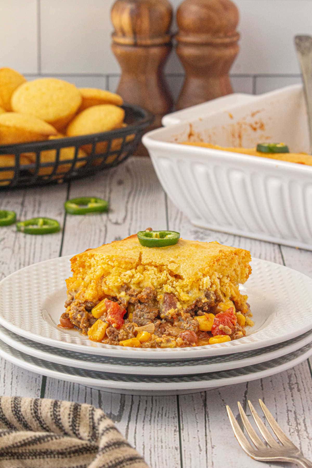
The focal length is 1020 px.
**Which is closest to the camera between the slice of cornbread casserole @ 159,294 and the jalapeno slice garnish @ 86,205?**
The slice of cornbread casserole.

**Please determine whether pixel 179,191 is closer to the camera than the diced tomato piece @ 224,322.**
No.

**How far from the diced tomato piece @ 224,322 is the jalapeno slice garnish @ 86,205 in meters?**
Somewhere around 0.326 m.

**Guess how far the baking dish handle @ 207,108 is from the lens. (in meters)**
Approximately 0.851 m.

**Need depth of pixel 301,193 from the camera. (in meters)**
Roughly 0.683 m from the viewpoint.

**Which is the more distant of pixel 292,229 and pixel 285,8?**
Pixel 285,8 lies farther out.

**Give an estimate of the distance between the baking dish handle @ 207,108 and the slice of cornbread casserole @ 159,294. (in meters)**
Roughly 0.336 m in a straight line.

